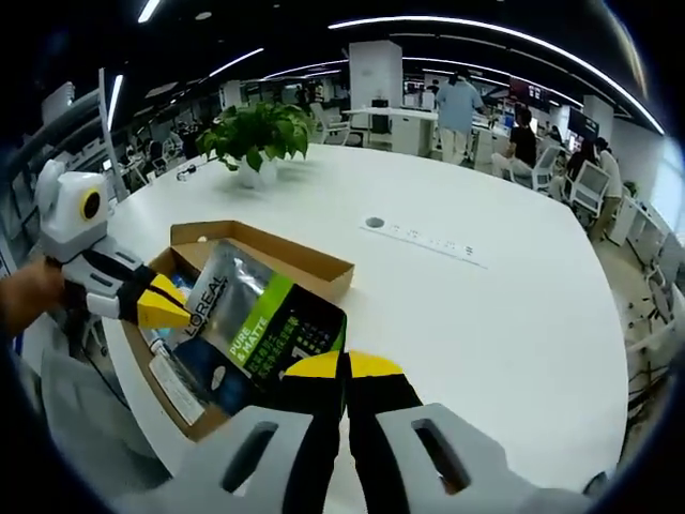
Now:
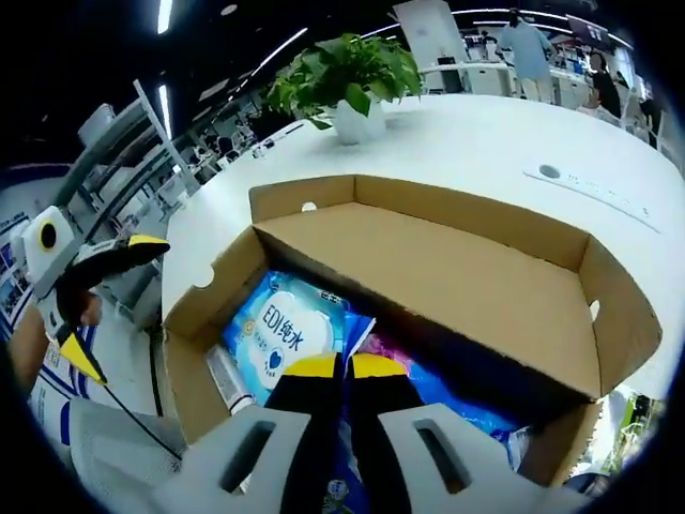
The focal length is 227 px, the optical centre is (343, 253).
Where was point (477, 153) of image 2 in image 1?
[327, 207]
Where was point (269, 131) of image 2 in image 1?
[196, 147]
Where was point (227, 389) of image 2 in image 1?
[149, 337]
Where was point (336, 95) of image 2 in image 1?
[242, 150]
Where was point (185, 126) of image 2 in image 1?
[125, 121]
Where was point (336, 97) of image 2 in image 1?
[242, 152]
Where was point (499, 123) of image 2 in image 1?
[365, 180]
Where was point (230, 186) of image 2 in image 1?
[152, 202]
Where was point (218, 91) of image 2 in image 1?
[165, 92]
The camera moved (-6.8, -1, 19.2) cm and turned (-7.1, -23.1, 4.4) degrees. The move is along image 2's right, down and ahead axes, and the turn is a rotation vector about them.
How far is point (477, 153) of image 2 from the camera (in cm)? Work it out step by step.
In image 1: (327, 207)
Lens distortion: too large to triangulate
Depth ~ 31.7 cm
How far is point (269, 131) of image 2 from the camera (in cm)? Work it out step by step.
In image 1: (196, 147)
Lens distortion: too large to triangulate
Depth ~ 247.4 cm
